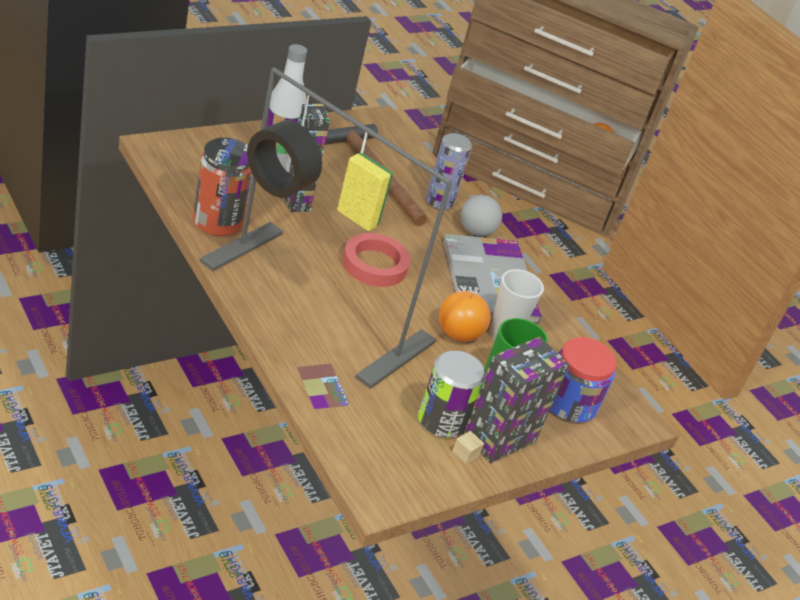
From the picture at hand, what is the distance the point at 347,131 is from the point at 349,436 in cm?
74.2

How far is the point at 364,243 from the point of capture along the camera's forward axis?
79.42 inches

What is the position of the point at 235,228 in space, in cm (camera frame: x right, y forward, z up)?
(-26.7, 197.2, 11.6)

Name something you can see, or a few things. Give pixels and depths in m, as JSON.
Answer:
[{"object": "cube", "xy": [467, 447], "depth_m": 1.698}, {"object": "jar", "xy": [584, 379], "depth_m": 1.769}]

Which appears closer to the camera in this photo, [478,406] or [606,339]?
[478,406]

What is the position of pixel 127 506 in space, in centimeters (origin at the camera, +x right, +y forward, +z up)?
(-55.0, 245.4, -41.7)

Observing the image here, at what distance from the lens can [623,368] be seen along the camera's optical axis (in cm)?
312.6

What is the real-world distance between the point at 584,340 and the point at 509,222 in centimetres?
171.7

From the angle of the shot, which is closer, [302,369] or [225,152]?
[302,369]

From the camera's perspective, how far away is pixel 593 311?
10.758 feet

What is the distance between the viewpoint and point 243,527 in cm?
247.8

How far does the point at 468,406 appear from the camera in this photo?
170.4cm

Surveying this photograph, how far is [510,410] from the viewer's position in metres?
1.66

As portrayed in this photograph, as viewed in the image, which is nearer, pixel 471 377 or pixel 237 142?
pixel 471 377

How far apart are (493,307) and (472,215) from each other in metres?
0.20

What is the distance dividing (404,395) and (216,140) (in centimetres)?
51.0

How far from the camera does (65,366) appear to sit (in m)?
2.71

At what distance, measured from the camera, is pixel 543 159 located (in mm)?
3497
